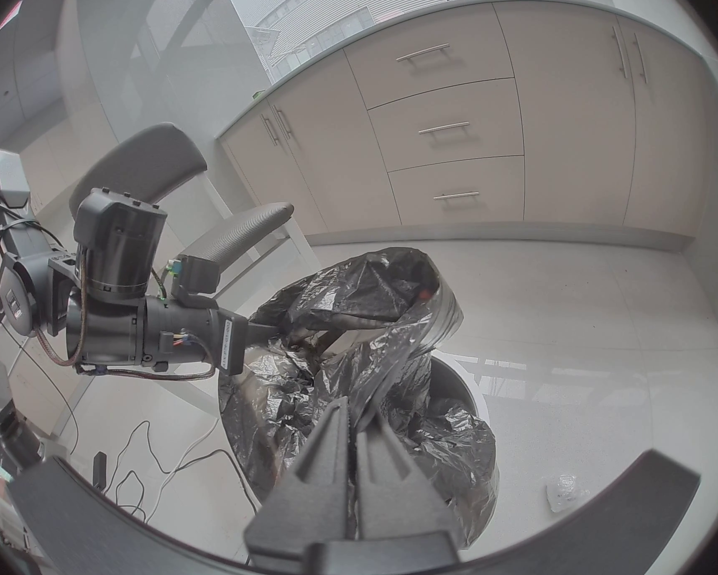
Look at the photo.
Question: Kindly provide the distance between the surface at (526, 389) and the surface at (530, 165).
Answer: ~0.608 m

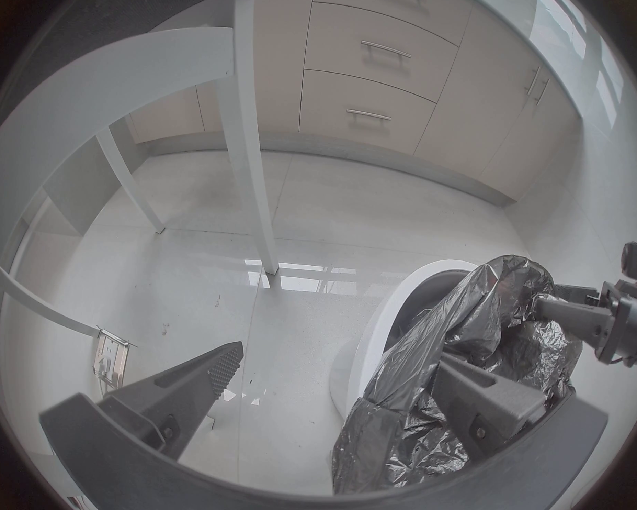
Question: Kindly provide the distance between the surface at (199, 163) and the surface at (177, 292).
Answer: ~0.560 m

